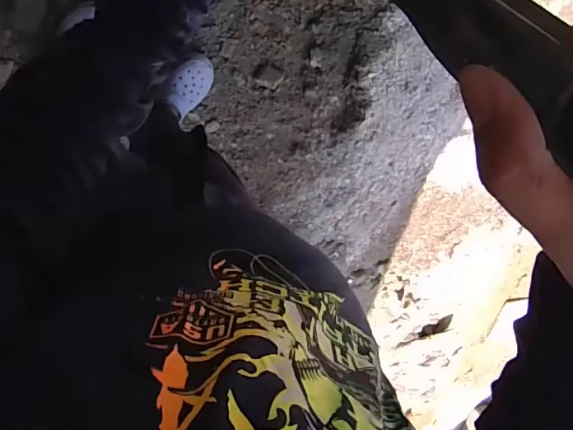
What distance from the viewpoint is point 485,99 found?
0.141m

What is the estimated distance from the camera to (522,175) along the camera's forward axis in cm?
13.5

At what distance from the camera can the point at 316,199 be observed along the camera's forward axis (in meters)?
1.488

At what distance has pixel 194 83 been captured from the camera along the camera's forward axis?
124.2 centimetres

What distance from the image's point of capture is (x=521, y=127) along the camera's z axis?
13.4cm

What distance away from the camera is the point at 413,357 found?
2.486 metres

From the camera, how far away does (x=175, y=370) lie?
20.8cm

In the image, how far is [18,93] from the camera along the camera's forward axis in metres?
0.279
